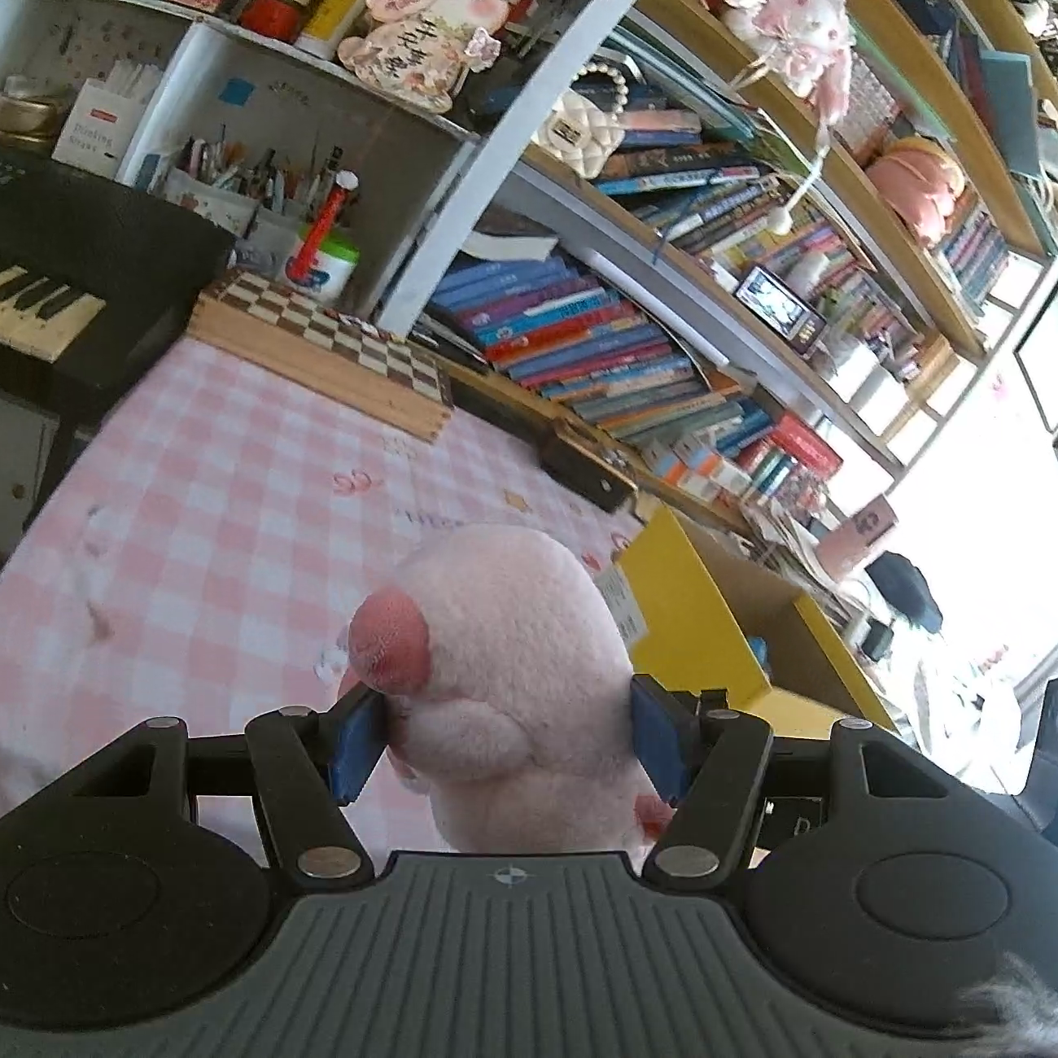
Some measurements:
The pink plush — depth?
The camera is 12.5 cm from the pink plush.
gripper aperture needed for the darker pink bump?
I'd put it at 1.7 cm.
Tell me: the tablecloth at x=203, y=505 or the darker pink bump, which is nearer the camera?
The darker pink bump is nearer the lens.
How far is the darker pink bump at x=390, y=646 from the pink plush at x=520, y=651?
Approximately 2.7 cm.
